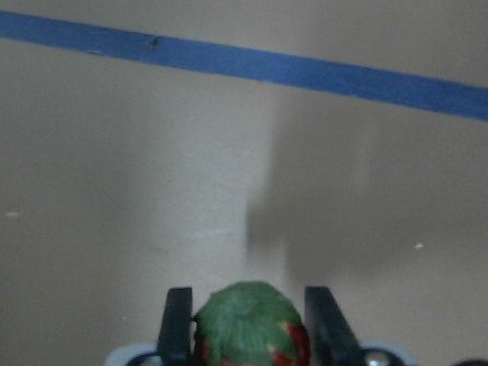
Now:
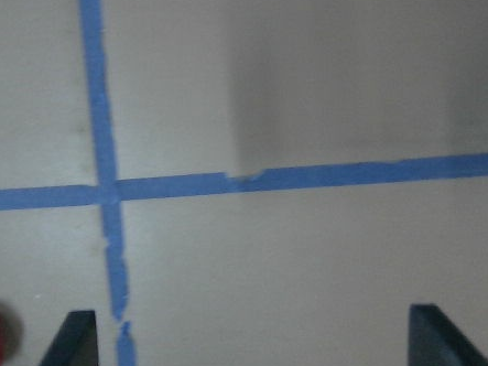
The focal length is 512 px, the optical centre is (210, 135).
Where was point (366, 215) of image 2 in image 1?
out of view
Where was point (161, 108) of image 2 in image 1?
out of view
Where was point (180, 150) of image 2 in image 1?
out of view
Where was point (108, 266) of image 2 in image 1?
out of view
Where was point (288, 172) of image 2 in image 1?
out of view
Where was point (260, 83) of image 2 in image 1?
out of view
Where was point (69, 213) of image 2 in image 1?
out of view
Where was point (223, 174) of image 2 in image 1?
out of view
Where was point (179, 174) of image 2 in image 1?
out of view
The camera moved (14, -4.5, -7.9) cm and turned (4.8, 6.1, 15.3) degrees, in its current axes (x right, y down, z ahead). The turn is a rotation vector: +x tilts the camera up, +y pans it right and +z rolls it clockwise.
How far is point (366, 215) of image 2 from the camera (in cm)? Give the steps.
In image 1: out of view, so can't triangulate
Depth by eye: about 22.6 cm
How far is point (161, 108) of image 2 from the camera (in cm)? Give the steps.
In image 1: out of view, so can't triangulate
Depth by eye: about 22.8 cm
